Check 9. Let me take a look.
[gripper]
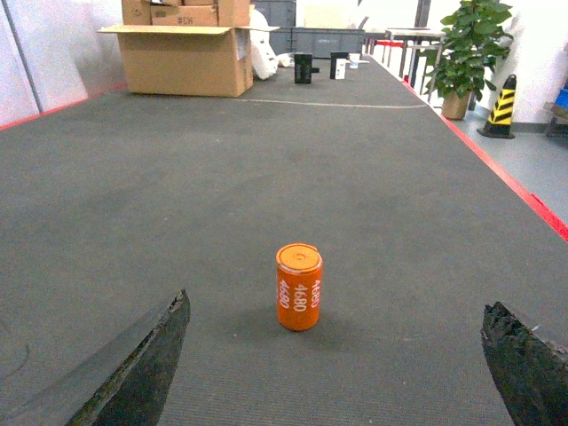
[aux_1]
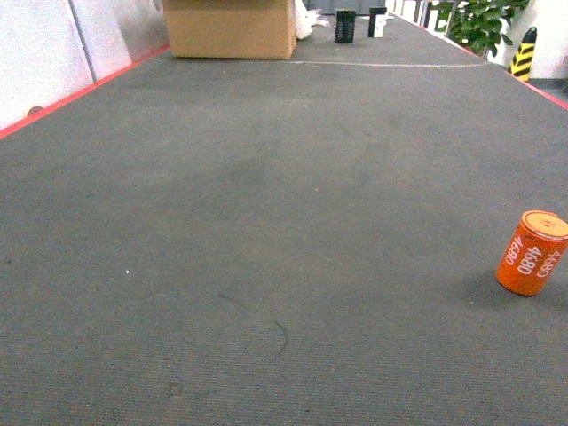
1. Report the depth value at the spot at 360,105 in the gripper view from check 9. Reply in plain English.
Roughly 1314 mm from the viewpoint.
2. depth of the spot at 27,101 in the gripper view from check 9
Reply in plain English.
1131 mm or so.
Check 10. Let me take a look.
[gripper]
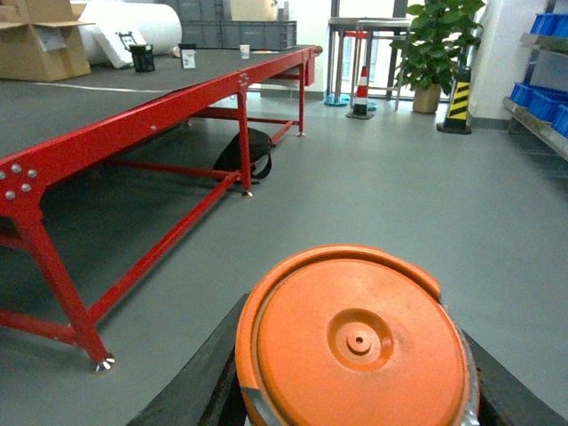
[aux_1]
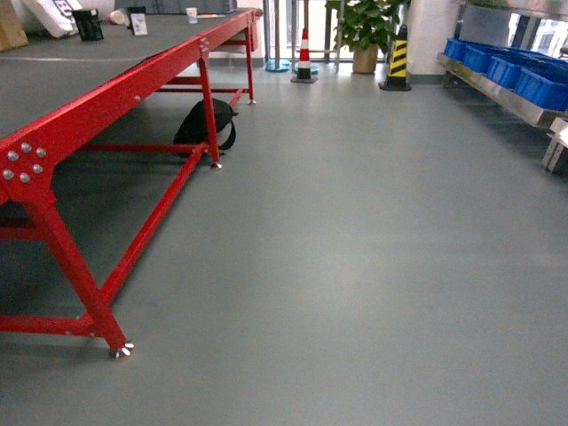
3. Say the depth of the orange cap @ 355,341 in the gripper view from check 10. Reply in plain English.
Roughly 65 mm from the viewpoint.
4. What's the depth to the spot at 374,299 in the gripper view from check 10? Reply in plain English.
69 mm, roughly.
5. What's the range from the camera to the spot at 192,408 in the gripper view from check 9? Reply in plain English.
I'd say 294 mm.
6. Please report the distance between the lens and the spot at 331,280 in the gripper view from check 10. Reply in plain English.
Somewhere near 70 mm.
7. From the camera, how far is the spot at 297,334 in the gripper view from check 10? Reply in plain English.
It's 66 mm away.
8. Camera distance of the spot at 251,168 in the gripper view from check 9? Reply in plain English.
It's roughly 762 mm from the lens.
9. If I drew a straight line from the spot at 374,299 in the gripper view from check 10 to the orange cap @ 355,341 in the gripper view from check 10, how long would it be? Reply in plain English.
About 9 mm.
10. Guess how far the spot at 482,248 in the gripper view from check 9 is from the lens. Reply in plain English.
That's 507 mm.
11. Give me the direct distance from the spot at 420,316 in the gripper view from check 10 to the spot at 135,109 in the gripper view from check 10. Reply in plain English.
Around 1379 mm.
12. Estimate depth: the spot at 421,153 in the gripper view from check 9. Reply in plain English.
That's 871 mm.
